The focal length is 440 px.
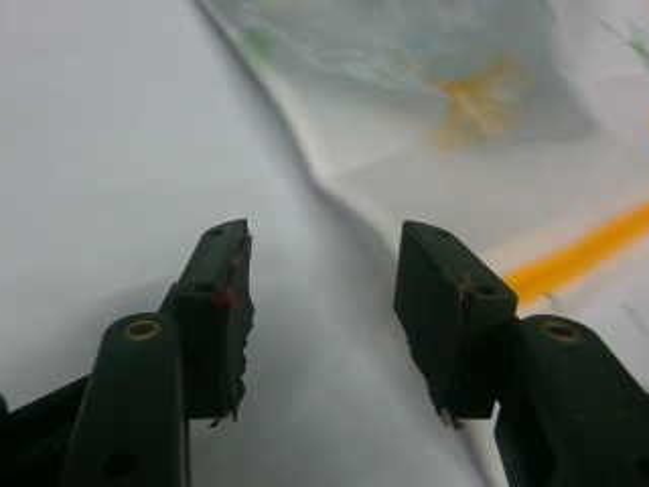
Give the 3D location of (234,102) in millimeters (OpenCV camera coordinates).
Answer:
(-39, -61, 187)

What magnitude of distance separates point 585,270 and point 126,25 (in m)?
0.224

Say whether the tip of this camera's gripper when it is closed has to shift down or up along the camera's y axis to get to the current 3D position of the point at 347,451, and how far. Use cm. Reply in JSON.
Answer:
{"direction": "down", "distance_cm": 5.3}

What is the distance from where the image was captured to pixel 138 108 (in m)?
0.174

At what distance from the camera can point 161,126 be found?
172 millimetres

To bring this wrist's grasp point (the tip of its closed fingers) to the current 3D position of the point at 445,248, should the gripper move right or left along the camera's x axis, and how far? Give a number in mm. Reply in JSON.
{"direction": "right", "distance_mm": 25}

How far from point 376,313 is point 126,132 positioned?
0.117 meters

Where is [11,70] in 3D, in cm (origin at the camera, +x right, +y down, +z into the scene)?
(-12.9, -7.2, 16.9)

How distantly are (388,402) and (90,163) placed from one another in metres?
0.134

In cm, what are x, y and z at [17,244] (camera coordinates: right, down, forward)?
(-10.1, 0.0, 13.5)

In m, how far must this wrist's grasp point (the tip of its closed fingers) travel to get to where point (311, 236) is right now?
0.049

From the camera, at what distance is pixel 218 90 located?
0.189 metres

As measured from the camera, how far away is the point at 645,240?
19.7cm

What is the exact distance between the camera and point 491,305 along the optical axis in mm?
76

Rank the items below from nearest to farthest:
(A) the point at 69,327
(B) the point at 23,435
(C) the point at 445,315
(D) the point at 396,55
(B) the point at 23,435 → (C) the point at 445,315 → (A) the point at 69,327 → (D) the point at 396,55

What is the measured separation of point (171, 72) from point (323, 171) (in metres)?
0.083

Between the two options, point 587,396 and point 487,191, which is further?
point 487,191

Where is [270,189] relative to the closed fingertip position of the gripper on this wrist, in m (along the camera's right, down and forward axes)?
(-0.020, -0.028, 0.055)

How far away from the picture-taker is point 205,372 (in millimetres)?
78

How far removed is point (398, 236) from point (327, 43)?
10.6 cm

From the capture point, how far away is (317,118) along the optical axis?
18.7cm

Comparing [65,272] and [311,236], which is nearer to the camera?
[65,272]

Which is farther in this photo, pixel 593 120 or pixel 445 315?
pixel 593 120

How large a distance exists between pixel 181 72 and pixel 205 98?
0.75 inches

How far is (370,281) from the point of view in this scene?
0.515 feet

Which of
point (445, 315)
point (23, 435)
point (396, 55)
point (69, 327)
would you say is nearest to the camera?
point (23, 435)

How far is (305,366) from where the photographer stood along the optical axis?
13.8cm
